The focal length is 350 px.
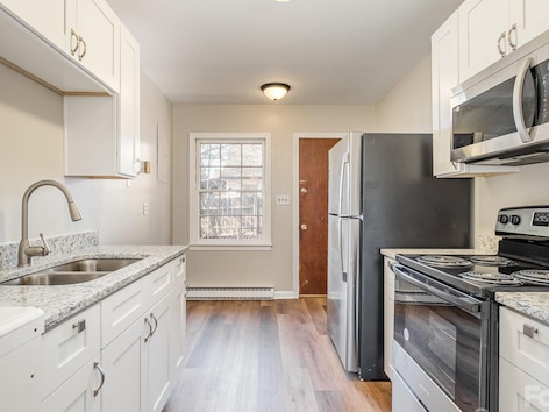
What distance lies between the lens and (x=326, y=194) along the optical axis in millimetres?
4489

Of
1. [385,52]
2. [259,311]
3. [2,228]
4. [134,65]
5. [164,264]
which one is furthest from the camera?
[259,311]

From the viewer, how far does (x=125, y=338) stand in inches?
53.2

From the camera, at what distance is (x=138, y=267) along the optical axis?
156 centimetres

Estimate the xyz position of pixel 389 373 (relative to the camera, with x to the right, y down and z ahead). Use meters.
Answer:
(0.75, 1.10, 2.28)

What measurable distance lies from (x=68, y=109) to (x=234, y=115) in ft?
8.34

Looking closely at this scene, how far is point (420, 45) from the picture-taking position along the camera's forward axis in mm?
2748

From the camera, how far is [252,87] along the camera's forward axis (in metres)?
3.73

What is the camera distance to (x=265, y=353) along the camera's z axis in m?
2.78

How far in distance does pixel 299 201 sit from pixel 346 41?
7.17 ft

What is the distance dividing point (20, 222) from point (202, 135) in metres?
2.90

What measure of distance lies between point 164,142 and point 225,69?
129 cm

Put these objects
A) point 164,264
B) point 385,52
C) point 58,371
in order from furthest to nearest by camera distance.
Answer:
1. point 385,52
2. point 164,264
3. point 58,371

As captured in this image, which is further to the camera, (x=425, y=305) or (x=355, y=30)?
(x=355, y=30)

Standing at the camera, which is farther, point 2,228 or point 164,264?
point 164,264

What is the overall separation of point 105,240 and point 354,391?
6.65ft

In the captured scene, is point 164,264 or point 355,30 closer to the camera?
point 164,264

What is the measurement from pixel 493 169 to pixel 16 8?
220 centimetres

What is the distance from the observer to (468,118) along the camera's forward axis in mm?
1689

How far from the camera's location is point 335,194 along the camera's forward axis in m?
2.82

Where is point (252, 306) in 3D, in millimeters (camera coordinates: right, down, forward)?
(-255, 1190, 4087)

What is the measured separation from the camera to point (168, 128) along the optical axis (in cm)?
422

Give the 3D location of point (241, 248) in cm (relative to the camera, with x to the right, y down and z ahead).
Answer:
(-42, 54, 440)
